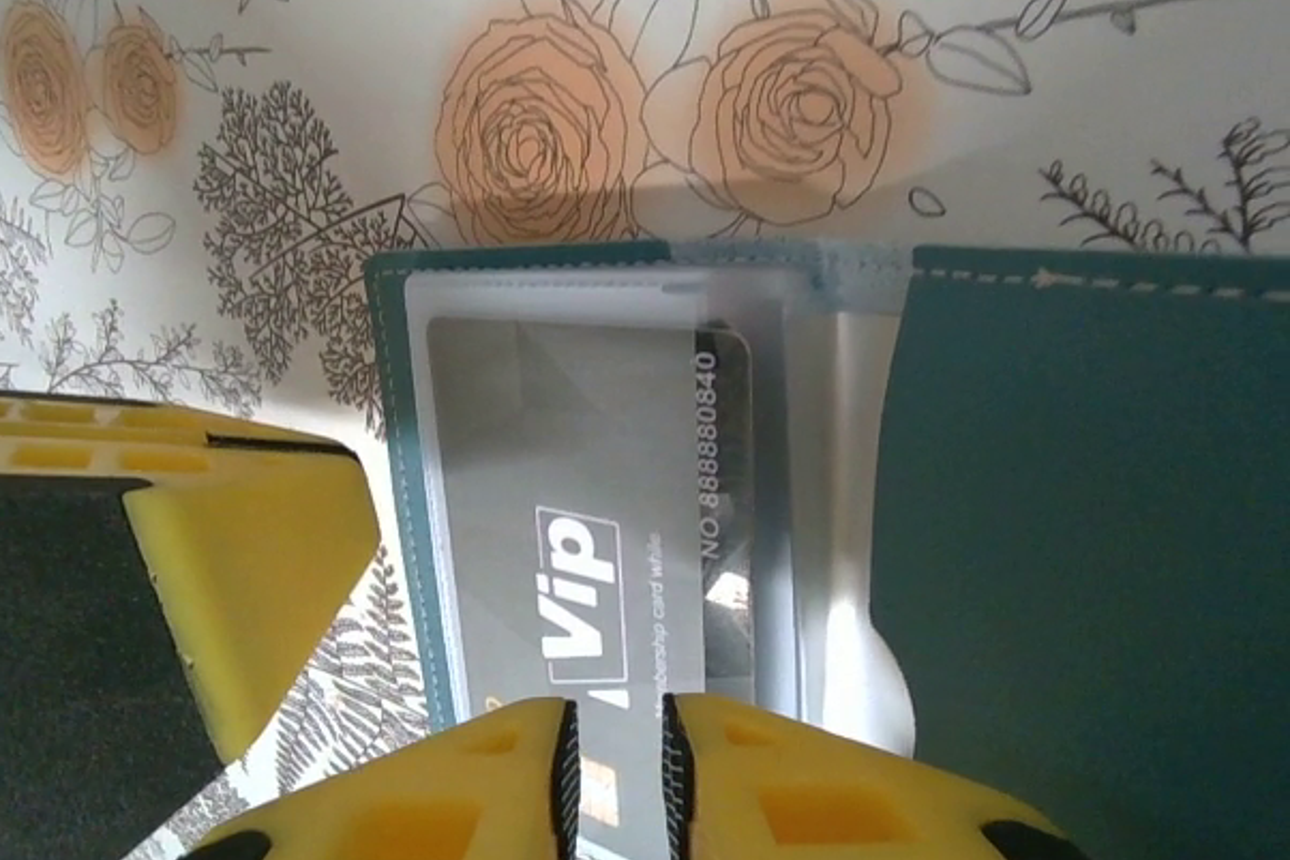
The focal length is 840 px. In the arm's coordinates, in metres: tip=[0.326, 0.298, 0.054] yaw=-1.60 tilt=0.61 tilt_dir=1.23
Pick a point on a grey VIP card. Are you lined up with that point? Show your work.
Grey VIP card: at (564, 423)
Where the gripper would land if lowered vertically: (728, 628)
Gap right in the image: about -0.025 m
Gap up in the image: about 0.026 m
Image right, in the arm's axes = (cos(yaw), sin(yaw)) = (cos(-1.60), sin(-1.60)) = (-0.029, -1.000)
Image up, in the arm's axes = (-sin(yaw), cos(yaw)) = (1.000, -0.029)
Move = gap right * image right + gap up * image up = -0.025 * (-0.029, -1.000) + 0.026 * (1.000, -0.029) = (0.027, 0.024) m
Goal = tip + move = (0.326, 0.298) + (0.027, 0.024) = (0.353, 0.322) m
Distance to move = sqrt(0.027^2 + 0.024^2) = 0.036 m
Lined up (within 0.02 m)? 0.036 >= 0.02, so no
